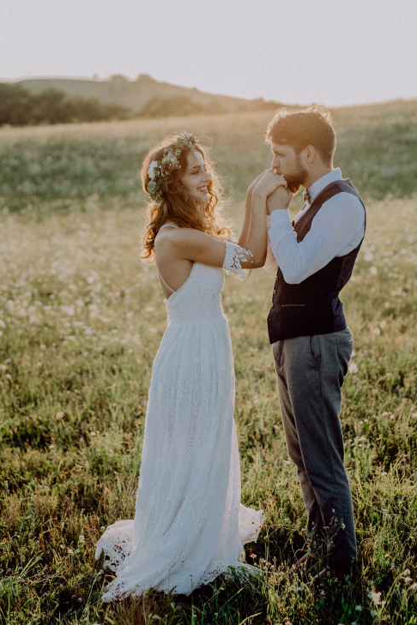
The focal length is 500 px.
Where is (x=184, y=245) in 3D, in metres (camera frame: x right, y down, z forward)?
(-0.15, -0.42, 3.11)

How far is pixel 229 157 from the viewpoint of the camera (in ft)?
84.0

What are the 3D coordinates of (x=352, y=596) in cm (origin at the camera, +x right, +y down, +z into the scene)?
(83, 163, 295)

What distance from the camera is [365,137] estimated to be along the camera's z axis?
1133 inches

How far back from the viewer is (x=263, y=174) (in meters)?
3.02

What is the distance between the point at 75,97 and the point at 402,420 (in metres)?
70.6

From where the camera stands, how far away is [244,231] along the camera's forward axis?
10.5 ft

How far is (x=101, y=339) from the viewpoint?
675 centimetres

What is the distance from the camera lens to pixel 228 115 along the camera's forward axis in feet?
130

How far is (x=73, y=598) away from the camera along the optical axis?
10.2ft

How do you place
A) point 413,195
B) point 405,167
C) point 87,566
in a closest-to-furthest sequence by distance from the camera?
point 87,566, point 413,195, point 405,167

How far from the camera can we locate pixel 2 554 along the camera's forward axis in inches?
139

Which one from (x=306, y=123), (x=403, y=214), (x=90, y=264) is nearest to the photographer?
(x=306, y=123)

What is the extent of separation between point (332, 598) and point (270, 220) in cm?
218

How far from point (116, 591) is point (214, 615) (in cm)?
67

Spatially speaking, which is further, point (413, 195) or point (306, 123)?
point (413, 195)

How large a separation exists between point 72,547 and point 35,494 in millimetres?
629

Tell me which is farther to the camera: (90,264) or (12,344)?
(90,264)

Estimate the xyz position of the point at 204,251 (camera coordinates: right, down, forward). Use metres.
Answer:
(-0.02, -0.38, 3.13)

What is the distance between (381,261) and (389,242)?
1.15 metres

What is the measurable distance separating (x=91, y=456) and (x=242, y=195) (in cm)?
1532

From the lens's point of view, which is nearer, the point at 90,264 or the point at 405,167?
the point at 90,264

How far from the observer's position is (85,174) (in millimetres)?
24811
